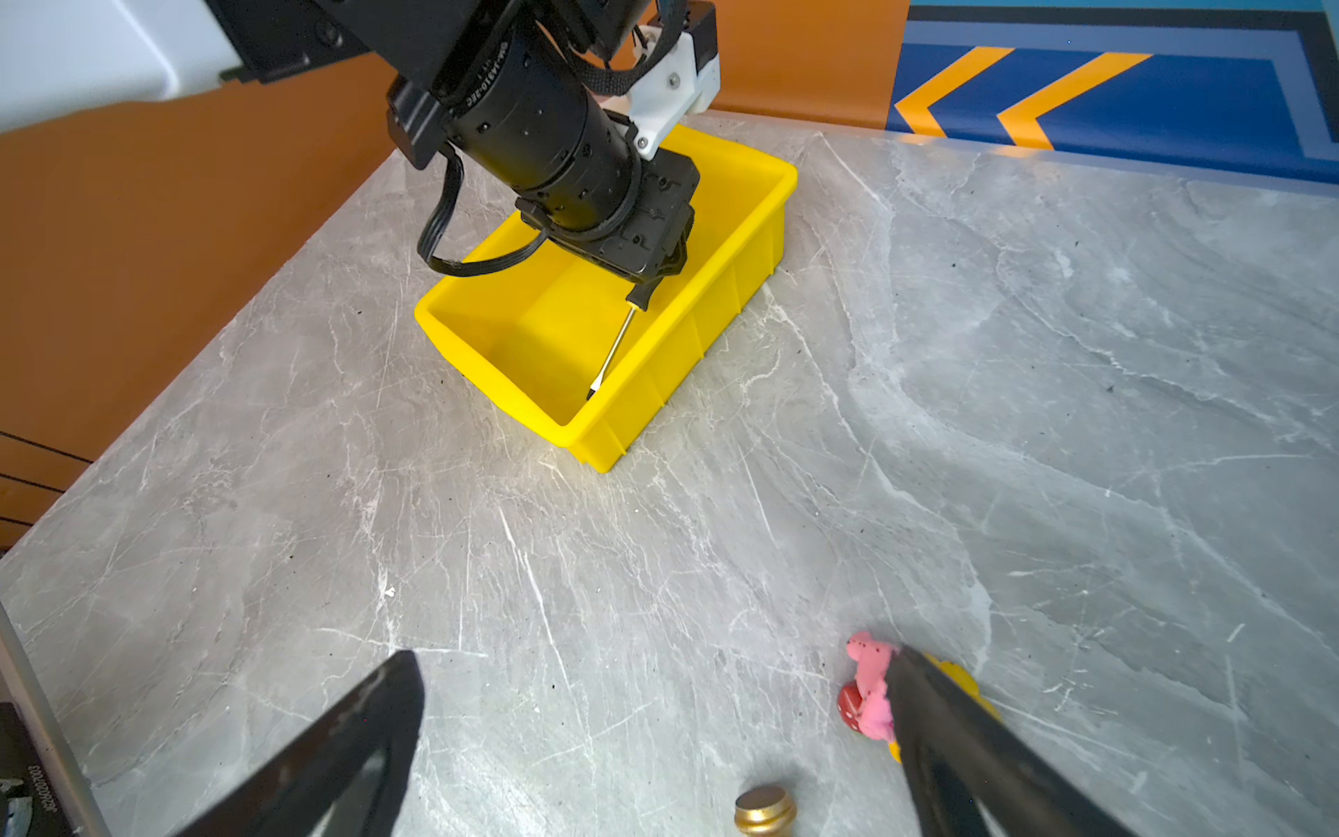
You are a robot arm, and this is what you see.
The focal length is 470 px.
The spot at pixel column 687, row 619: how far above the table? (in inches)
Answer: 0.0 inches
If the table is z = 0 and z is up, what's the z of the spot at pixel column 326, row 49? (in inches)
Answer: 9.8 inches
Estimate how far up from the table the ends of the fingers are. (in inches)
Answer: 7.7 inches
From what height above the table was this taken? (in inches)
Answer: 11.8 inches
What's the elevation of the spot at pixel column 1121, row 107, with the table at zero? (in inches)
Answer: 0.6 inches
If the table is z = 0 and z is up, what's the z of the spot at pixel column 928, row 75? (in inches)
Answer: 1.1 inches
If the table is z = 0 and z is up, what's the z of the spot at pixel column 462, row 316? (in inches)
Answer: 2.0 inches
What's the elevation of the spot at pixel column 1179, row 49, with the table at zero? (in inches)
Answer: 2.1 inches
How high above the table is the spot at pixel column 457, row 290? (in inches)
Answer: 2.8 inches
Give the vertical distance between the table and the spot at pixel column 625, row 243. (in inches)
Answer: 4.6 inches
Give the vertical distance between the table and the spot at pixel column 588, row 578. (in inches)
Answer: 0.0 inches
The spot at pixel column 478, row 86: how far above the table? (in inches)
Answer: 8.6 inches
